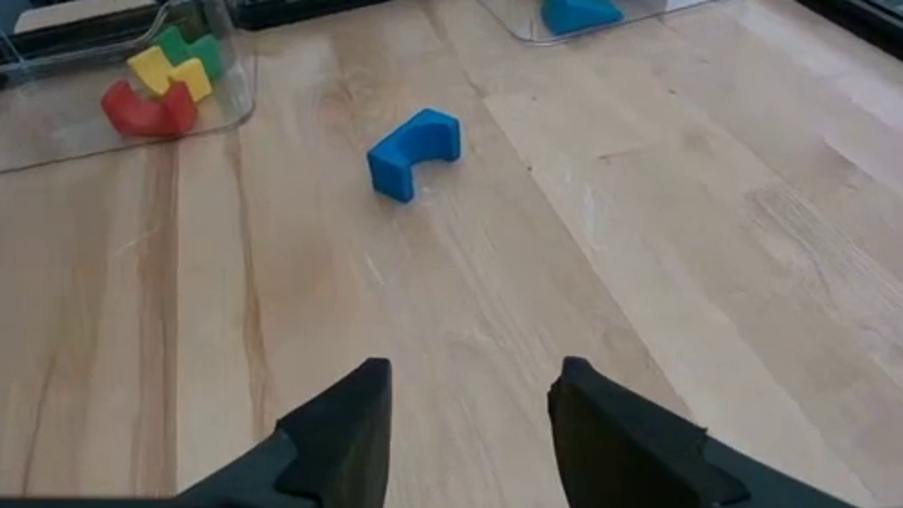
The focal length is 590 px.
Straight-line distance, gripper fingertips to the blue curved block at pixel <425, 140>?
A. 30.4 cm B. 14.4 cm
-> A
